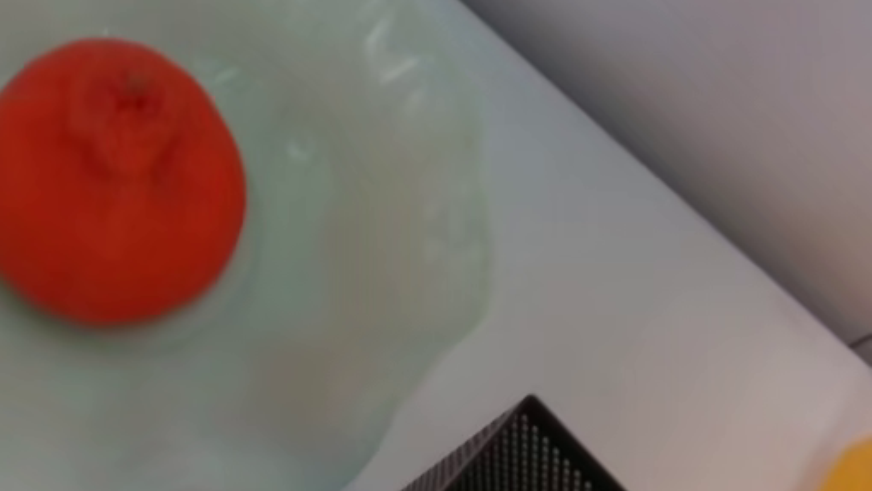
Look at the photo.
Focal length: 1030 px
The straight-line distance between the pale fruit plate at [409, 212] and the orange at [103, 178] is 11.3 cm.
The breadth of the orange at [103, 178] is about 8.4 cm.
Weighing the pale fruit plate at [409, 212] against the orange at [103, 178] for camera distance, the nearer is the orange.
